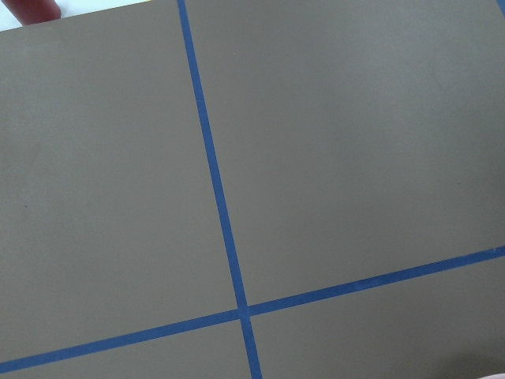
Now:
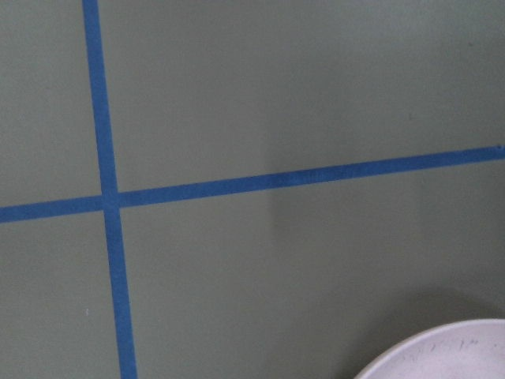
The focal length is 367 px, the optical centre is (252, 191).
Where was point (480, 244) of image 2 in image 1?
[497, 319]
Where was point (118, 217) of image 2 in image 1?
[250, 323]
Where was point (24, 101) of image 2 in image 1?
[185, 253]
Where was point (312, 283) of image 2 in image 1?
[384, 358]
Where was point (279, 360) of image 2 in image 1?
out of view
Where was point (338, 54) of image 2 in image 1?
[375, 201]
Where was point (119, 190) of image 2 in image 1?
[248, 304]
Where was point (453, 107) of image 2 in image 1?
[457, 226]
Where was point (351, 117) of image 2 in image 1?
[390, 240]
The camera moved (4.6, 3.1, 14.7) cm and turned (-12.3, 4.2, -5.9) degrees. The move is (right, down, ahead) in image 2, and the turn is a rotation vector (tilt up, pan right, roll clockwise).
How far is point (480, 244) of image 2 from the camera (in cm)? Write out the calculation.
Same point in image 1: (497, 319)
Lens distortion: small
Without the rotation = (497, 319) rotated by (12.3, -4.2, 5.9) degrees = (439, 253)
Shift in x = 439 - 480 = -41 px
Pixels from centre = 439 - 252 = 187 px
Depth = (focal length × move right - pixels from centre × move ahead) / shift = (367 × 4.6 - 187 × 14.7) / (-41) = (1688.2 - 2748.9) / (-41) = -1060.7 / (-41) = 25.9 cm
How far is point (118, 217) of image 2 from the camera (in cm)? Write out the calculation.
Same point in image 1: (250, 323)
Lens distortion: small
Without the rotation = (250, 323) rotated by (12.3, -4.2, 5.9) degrees = (215, 237)
Shift in x = 215 - 118 = 97 px
Pixels from centre = 215 - 252 = -37 px
Depth = (focal length × move right - pixels from centre × move ahead) / shift = (367 × 4.6 - (-37) × 14.7) / 97 = (1688.2 - (-543.9)) / 97 = 2232.1 / 97 = 23.0 cm
